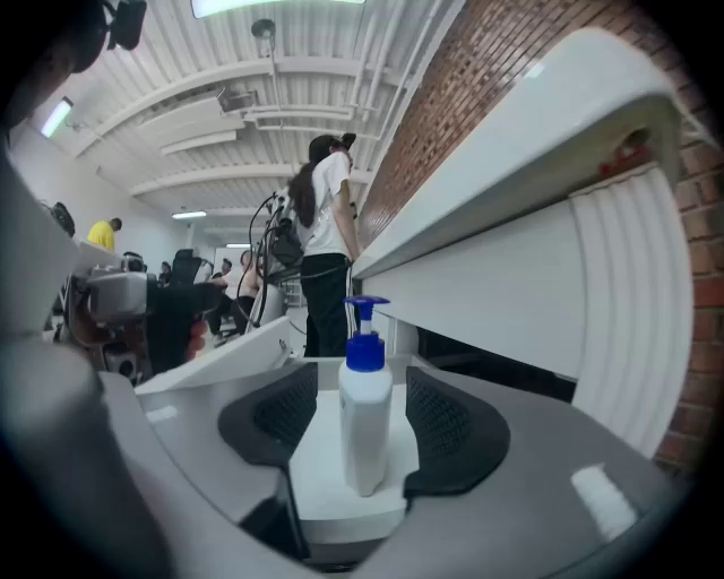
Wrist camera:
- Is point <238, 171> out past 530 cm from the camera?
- no
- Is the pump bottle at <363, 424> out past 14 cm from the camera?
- no
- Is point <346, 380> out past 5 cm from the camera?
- yes
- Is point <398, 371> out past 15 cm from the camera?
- yes
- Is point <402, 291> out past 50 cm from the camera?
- no
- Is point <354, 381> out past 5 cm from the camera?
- yes
